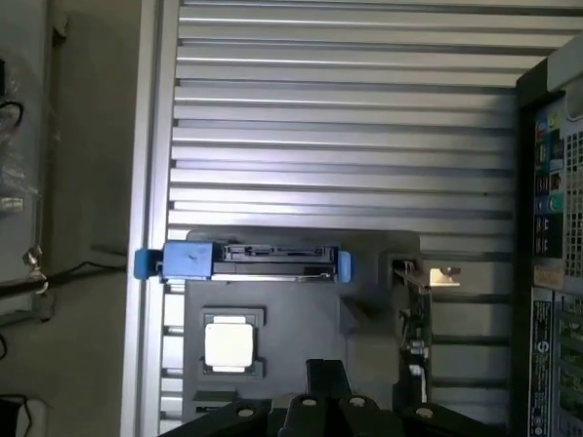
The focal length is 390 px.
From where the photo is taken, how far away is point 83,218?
1.227 m

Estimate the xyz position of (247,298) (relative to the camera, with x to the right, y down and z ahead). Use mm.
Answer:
(-40, 74, 352)

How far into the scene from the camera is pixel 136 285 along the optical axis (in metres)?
0.362

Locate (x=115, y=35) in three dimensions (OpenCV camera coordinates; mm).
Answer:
(-581, -606, 1272)

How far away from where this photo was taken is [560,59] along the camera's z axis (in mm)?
293

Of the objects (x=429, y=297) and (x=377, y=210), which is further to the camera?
(x=377, y=210)

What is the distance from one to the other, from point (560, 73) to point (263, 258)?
0.272 meters

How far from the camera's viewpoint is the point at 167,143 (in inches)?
14.61

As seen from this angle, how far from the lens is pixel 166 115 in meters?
0.372

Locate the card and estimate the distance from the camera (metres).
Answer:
(412,327), 0.292 metres

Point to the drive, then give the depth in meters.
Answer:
[241,261], 0.208 meters

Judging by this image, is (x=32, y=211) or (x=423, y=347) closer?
(x=423, y=347)

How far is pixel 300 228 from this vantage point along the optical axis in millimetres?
362

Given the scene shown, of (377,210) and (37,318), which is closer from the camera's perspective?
(377,210)

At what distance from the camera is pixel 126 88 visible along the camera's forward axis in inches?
49.50

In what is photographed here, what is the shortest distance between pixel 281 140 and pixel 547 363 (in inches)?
12.29

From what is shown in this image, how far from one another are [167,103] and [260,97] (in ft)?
0.296

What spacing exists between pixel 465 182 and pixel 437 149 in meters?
0.041

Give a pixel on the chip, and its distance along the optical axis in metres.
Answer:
(228, 341), 0.336 metres

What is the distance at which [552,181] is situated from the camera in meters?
0.317
